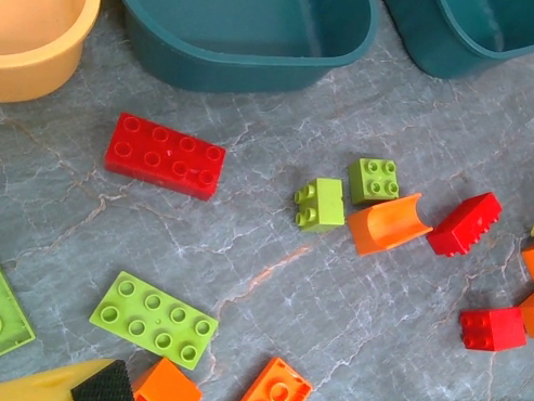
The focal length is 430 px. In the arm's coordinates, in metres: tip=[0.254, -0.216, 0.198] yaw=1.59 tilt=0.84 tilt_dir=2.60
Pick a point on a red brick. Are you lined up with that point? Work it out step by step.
Red brick: pixel (492, 327)
Spot straight below the gripper: (181, 346)
Offset right in the image ≈ 0.229 m
Offset up in the image ≈ 0.009 m
Image right, in the arm's axes = (cos(yaw), sin(yaw)) = (cos(1.59), sin(1.59)) = (-0.019, 1.000)
Image up, in the arm's axes = (-sin(yaw), cos(yaw)) = (-1.000, -0.019)
Move = offset right × image right + offset up × image up = 0.229 × (-0.019, 1.000) + 0.009 × (-1.000, -0.019) = (-0.013, 0.229) m
Goal = tip + move = (0.254, -0.216) + (-0.013, 0.229) = (0.241, 0.013) m
Distance to move = √((-0.013)² + 0.229²) = 0.229 m
Lined up (within 0.02 m)? 0.229 ≥ 0.02, so no
